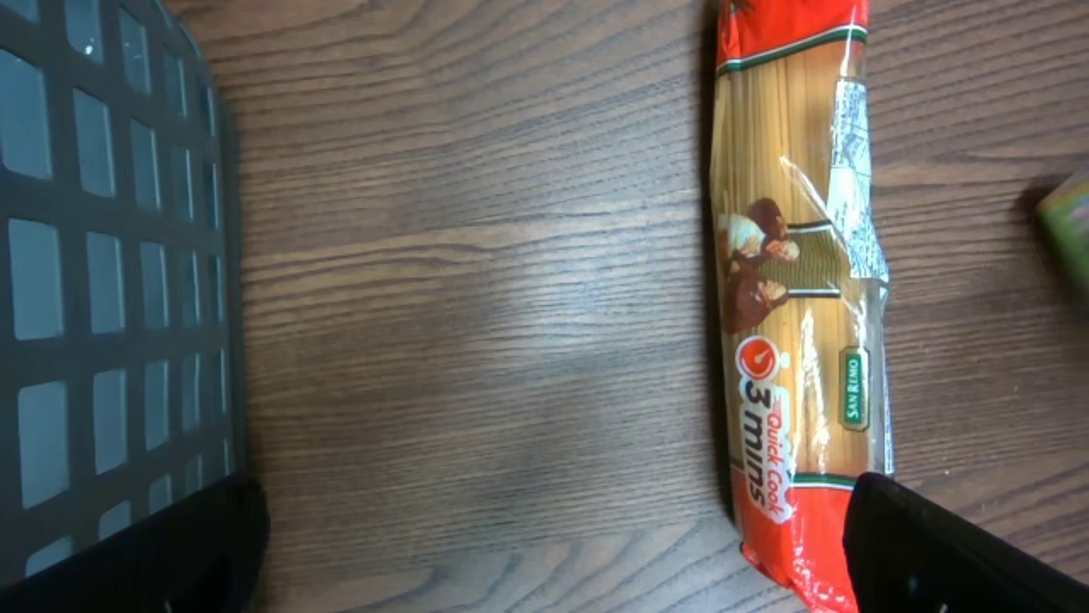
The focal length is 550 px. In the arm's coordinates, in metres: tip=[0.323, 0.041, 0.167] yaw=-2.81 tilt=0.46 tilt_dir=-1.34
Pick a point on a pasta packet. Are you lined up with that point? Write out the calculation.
Pasta packet: pixel (803, 271)
Going straight down, the gripper lands at: (527, 379)
Gap right in the picture: about 0.111 m
Gap up in the picture: about 0.050 m
Picture right, in the arm's axes = (cos(yaw), sin(yaw)) = (cos(-2.81), sin(-2.81)) = (-0.946, -0.326)
Picture up, in the arm's axes = (-sin(yaw), cos(yaw)) = (0.326, -0.946)
Move = gap right * picture right + gap up * picture up = 0.111 * (-0.946, -0.326) + 0.050 * (0.326, -0.946) = (-0.089, -0.083) m
Target = tip + move = (0.323, 0.041) + (-0.089, -0.083) = (0.234, -0.042) m
Length of the move = sqrt((-0.089)^2 + (-0.083)^2) = 0.122 m
Lined up (within 0.02 m)? 0.122 >= 0.02, so no
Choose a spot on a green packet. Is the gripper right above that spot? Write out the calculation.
Green packet: pixel (1064, 206)
Going straight down, the gripper lands at: (527, 379)
Gap right in the picture: about 0.257 m
Gap up in the picture: about 0.085 m
Picture right, in the arm's axes = (cos(yaw), sin(yaw)) = (cos(-2.81), sin(-2.81)) = (-0.946, -0.326)
Picture up, in the arm's axes = (-sin(yaw), cos(yaw)) = (0.326, -0.946)
Move = gap right * picture right + gap up * picture up = 0.257 * (-0.946, -0.326) + 0.085 * (0.326, -0.946) = (-0.215, -0.164) m
Target = tip + move = (0.323, 0.041) + (-0.215, -0.164) = (0.108, -0.123) m
Length of the move = sqrt((-0.215)^2 + (-0.164)^2) = 0.270 m
Lined up (within 0.02 m)? 0.270 >= 0.02, so no
